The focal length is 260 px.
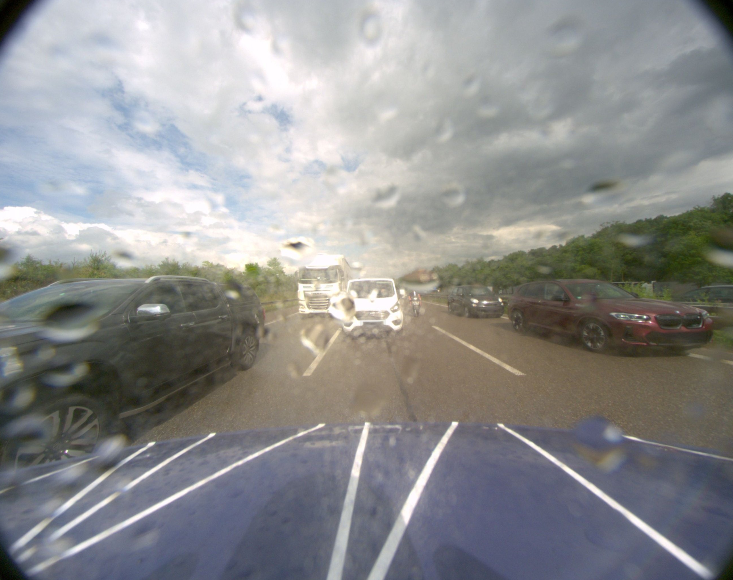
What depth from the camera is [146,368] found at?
9.57ft

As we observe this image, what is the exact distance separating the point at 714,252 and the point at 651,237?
3693 cm

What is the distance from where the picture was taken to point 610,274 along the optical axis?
147 ft

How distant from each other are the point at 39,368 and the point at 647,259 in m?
85.1

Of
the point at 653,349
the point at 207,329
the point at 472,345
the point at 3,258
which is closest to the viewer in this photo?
the point at 207,329

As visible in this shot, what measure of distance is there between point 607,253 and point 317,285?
53675 mm

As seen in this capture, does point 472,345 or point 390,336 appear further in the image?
point 390,336

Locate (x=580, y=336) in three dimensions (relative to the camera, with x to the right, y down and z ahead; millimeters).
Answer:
(4935, 1062, 5944)

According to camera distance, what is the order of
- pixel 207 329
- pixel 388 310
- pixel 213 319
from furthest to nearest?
pixel 388 310
pixel 213 319
pixel 207 329

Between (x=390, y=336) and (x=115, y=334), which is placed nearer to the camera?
(x=115, y=334)

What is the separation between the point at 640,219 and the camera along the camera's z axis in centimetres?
7435

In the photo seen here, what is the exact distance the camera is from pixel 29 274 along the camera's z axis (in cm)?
1411

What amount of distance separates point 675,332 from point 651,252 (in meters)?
78.1

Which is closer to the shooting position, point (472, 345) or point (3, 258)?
point (472, 345)

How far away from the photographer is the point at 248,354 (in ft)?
17.5

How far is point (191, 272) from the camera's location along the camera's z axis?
2646cm

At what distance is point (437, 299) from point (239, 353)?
2740 centimetres

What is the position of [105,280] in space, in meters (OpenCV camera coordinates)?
(-17.62, -0.61, 17.57)

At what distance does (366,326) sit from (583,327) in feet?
17.8

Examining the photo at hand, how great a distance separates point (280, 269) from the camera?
5455 centimetres

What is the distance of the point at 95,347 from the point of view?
2454 mm

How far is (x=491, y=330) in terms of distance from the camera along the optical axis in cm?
969

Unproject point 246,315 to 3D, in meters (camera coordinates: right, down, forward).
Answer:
(-2.54, 0.54, 5.45)
